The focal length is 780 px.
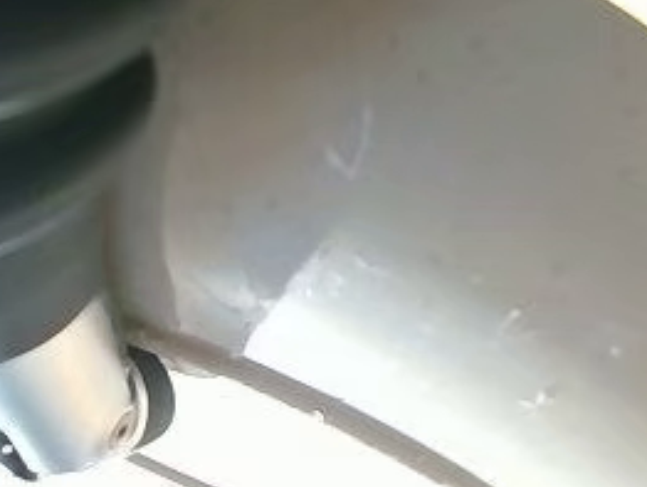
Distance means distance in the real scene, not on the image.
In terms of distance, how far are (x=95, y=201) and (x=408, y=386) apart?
0.144ft

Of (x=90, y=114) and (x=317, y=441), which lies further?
(x=317, y=441)

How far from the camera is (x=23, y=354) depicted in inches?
3.75

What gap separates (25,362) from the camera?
97 millimetres

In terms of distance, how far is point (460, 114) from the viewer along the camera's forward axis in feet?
0.298

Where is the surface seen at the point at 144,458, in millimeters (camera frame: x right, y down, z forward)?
(-39, 47, 165)

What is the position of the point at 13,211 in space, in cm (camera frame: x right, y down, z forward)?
(-3.1, -0.3, 7.6)

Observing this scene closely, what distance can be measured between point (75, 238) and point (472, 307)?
4.7 centimetres

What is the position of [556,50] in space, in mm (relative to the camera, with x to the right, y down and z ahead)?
(25, -21, 91)

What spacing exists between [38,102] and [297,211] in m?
0.032

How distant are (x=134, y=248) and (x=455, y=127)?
0.132ft

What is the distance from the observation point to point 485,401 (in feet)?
0.319

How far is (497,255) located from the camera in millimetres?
93

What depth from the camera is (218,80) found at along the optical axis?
0.088 m

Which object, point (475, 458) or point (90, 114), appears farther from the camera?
point (475, 458)

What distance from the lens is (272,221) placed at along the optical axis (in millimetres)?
92

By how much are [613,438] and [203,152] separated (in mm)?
65

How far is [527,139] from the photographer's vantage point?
9.2 cm

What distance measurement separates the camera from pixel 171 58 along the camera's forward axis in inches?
3.41

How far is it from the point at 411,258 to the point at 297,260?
13 millimetres
